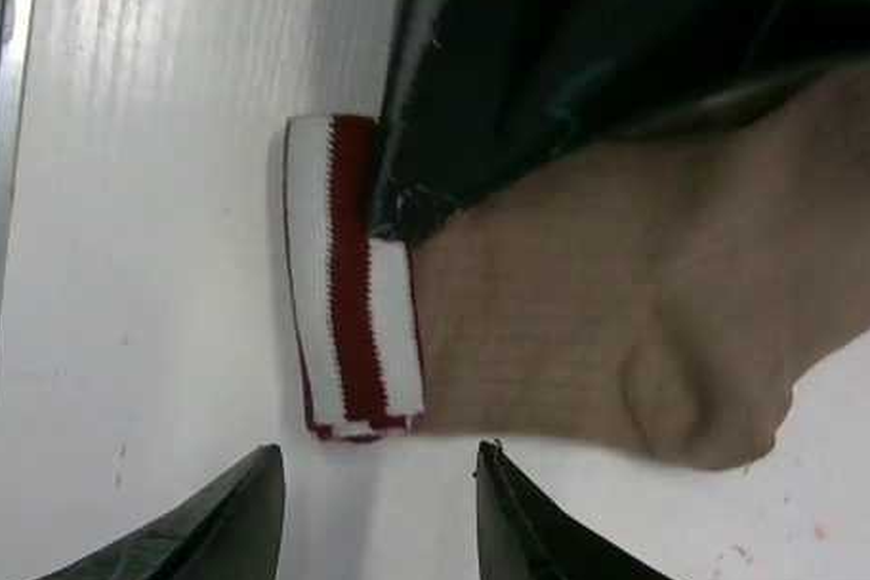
Input: If the arm reached for the image centre instead of the tan fabric located at column 636, row 300, which way would it need to shift to reach the tan fabric located at column 636, row 300, left or right?
Output: right
Input: Which half of the photo would you search to find the part of the tan fabric located at column 636, row 300, right or left?
Output: right
